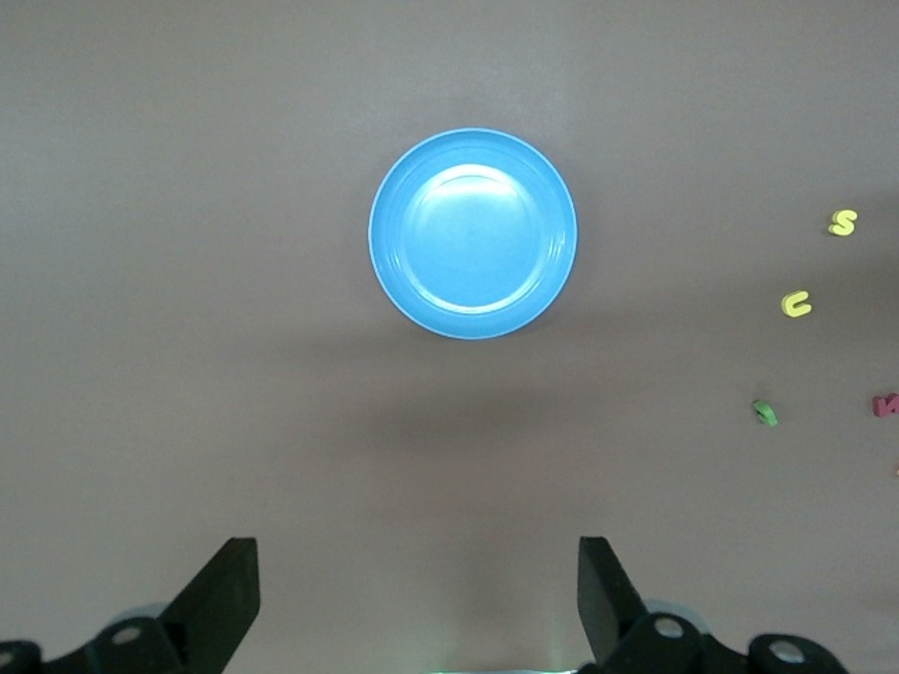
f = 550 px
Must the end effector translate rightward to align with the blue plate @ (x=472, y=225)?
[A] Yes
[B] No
A
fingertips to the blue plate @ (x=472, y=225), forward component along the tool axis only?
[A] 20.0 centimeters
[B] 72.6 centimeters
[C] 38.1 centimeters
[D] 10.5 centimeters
C
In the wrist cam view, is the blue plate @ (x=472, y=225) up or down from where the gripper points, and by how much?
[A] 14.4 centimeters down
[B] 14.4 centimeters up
B
